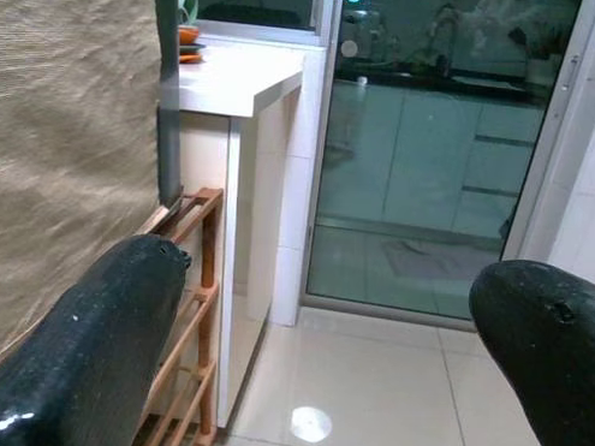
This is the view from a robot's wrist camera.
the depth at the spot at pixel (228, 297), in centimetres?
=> roughly 86.3 cm
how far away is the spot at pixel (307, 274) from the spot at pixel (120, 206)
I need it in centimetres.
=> roughly 96.7 cm
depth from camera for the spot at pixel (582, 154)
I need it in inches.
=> roughly 42.4 in
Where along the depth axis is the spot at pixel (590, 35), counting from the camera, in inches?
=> roughly 41.3 in
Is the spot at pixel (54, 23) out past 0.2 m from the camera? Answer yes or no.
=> yes
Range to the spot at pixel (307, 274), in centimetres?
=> roughly 139.7 cm
